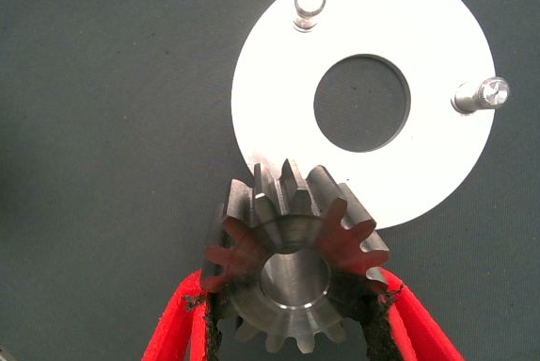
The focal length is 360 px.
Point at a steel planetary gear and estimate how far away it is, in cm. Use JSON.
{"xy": [287, 251], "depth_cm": 7.8}
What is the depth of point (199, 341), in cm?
7.0
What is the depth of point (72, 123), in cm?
20.7
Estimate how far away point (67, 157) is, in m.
0.211
